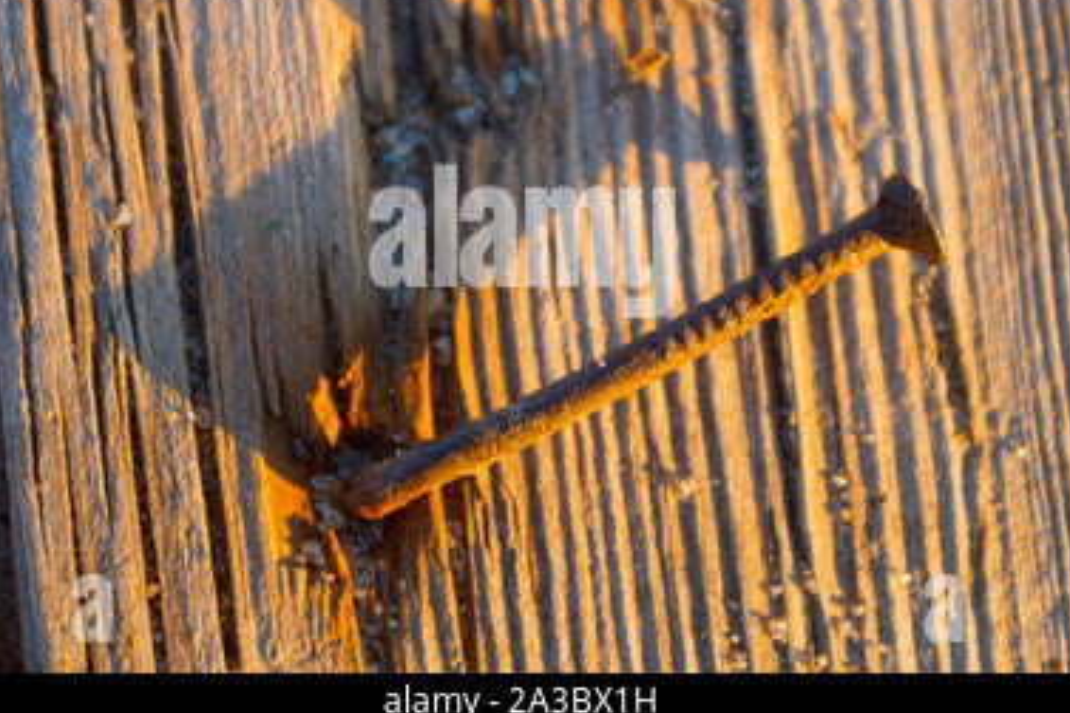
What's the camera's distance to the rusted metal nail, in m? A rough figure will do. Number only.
0.13

